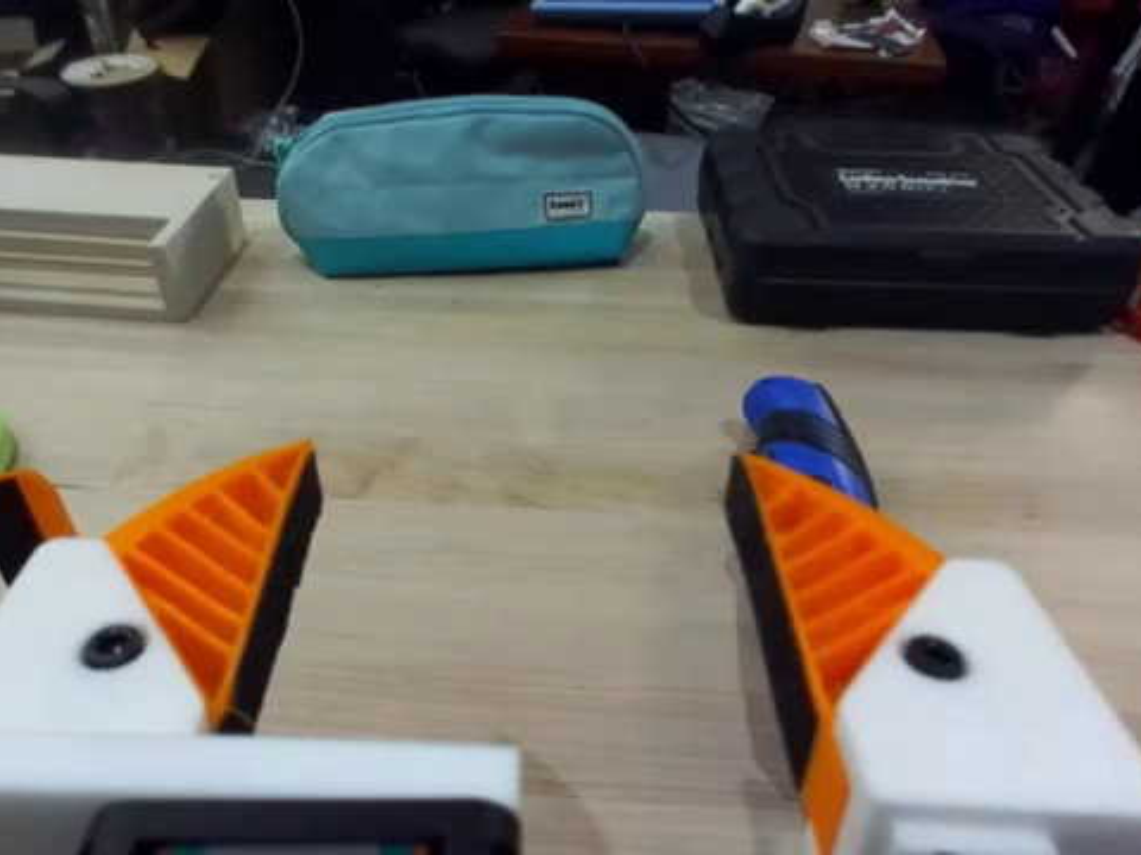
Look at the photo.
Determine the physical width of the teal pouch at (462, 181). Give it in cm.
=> 10.8 cm
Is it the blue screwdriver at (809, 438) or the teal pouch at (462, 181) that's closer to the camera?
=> the blue screwdriver
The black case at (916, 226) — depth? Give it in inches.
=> 19.3 in
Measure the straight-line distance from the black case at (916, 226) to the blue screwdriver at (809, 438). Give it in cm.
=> 18.4 cm
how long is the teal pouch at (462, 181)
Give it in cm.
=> 23.6 cm
